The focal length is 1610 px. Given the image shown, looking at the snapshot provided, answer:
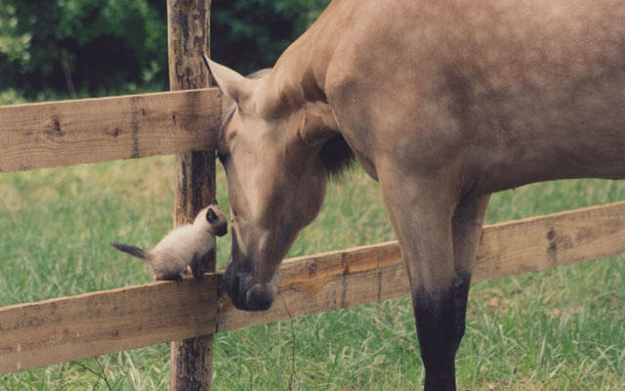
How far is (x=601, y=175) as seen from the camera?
207 inches

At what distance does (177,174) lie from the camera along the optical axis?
6.30m

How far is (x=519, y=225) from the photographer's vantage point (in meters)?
7.73

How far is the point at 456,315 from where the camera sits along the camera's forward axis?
6324 millimetres

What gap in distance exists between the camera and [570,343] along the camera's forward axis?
24.5 ft

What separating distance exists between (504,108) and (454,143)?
206mm

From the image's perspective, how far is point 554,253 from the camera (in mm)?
8078

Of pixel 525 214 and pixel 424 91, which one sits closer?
pixel 424 91

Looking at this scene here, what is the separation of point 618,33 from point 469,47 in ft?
1.65

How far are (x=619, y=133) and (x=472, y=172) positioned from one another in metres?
0.57

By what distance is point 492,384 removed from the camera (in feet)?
23.0

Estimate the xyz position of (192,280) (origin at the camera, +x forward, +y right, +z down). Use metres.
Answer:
(6.30, -0.47, 0.33)

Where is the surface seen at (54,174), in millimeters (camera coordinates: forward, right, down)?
(13633, -2181, -177)

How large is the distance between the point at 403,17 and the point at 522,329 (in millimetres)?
3182

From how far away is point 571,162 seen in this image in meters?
5.16

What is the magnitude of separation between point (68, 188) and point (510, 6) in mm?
8307

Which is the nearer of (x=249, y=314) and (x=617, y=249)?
(x=249, y=314)

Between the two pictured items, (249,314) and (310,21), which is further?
(310,21)

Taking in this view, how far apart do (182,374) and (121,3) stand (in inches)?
515

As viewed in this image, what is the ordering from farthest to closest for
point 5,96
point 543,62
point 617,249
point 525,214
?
1. point 5,96
2. point 525,214
3. point 617,249
4. point 543,62

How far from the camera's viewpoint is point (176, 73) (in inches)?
242

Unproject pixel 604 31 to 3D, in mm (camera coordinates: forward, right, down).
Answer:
(4645, 841, -470)

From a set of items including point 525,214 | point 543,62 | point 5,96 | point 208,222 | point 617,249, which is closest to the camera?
point 543,62
